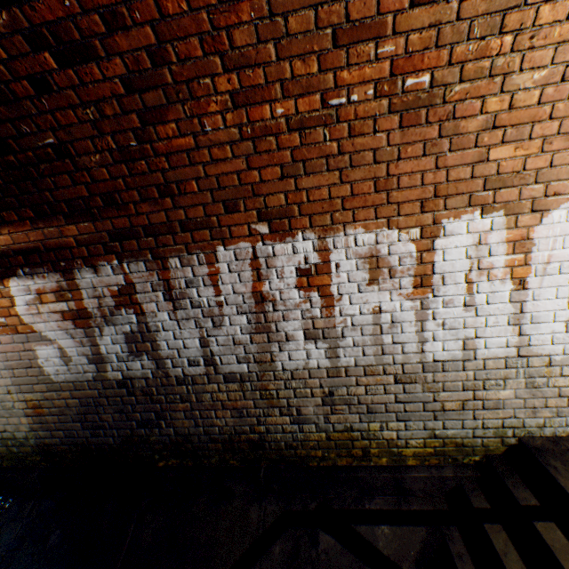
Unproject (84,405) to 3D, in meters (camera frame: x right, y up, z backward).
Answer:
(-2.03, -1.23, -2.89)

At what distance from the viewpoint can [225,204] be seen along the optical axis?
2.13 m

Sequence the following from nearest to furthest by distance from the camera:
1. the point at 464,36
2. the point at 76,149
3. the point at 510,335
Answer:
the point at 464,36
the point at 76,149
the point at 510,335

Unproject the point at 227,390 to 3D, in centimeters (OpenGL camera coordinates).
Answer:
(-53, -98, -264)

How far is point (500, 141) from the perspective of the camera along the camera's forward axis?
1.79 meters

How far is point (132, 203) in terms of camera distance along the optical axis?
2.19m

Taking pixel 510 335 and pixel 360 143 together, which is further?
pixel 510 335

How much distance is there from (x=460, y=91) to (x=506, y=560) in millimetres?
2982

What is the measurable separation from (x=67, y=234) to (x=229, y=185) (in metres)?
1.46

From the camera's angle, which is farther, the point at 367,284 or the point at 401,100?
the point at 367,284

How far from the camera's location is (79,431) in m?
2.98

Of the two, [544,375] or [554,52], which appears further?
[544,375]

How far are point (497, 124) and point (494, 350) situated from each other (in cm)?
162

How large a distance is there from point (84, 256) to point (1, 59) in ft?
4.32

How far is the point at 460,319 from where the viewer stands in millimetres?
2211

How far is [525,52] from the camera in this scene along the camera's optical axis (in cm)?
154

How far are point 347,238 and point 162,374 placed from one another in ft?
6.84

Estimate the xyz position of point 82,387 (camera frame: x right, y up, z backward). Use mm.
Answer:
(-2015, -1023, -2834)

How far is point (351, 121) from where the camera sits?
179 cm

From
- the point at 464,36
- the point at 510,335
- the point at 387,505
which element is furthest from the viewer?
the point at 387,505

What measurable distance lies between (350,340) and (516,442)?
5.45 feet

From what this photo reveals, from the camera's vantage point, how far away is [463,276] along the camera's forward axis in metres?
2.12

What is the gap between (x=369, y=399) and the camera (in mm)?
2480
